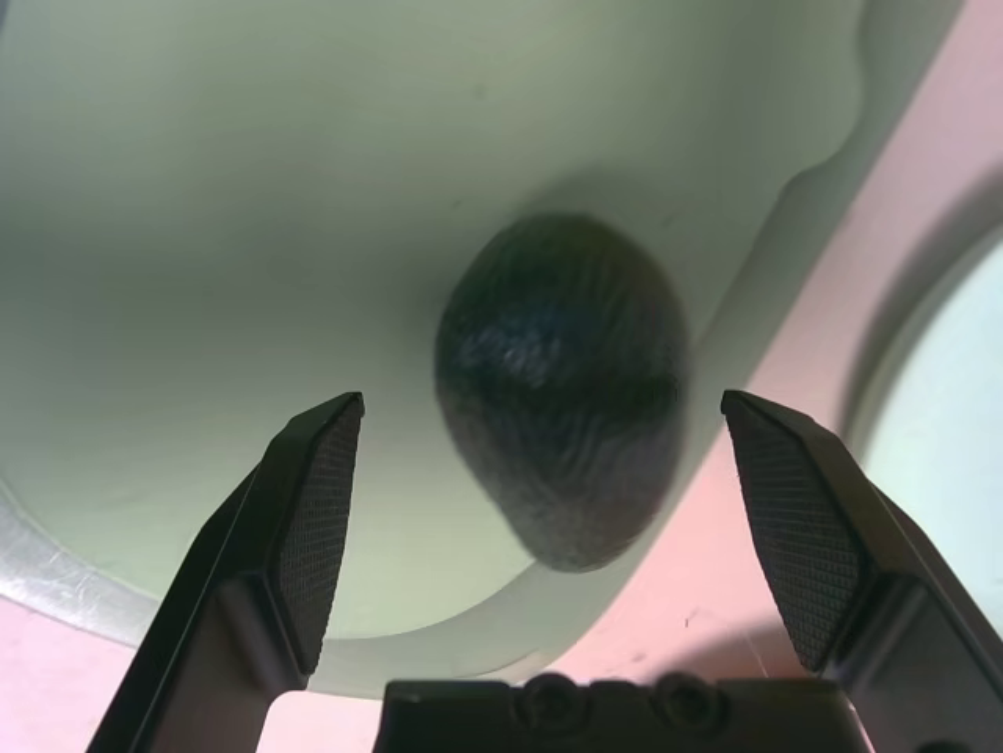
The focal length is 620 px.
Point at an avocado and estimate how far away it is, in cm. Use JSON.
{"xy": [563, 386], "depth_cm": 12.6}
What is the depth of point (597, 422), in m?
0.128
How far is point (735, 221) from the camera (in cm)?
15.7
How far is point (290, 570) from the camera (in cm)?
8.3
